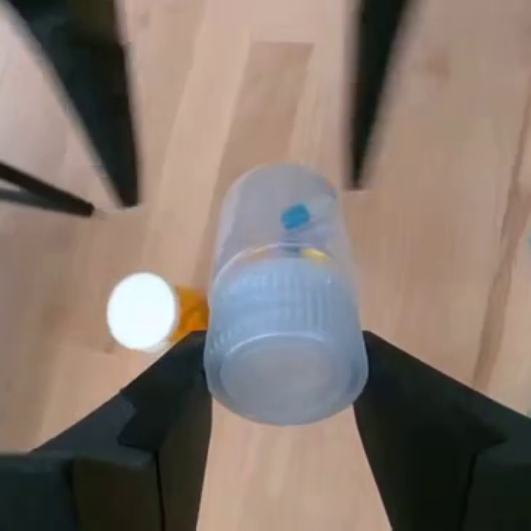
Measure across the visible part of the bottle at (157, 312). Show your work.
Actual span ≈ 4.1 cm
Opposite edges: (143, 350), (169, 283)
Span in the image = sqrt((169 - 143)^2 + (350 - 283)^2) = 72 px
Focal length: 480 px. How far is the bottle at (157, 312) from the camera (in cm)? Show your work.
Distance = focal length * actual span / span in the image = 480 * 4.1 / 72 = 27.3 cm
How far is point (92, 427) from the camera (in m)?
0.064
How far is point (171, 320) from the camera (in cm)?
26.7
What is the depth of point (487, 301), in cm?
27.5
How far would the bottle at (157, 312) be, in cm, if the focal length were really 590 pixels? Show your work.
Distance = focal length * actual span / span in the image = 590 * 4.1 / 72 = 33.6 cm
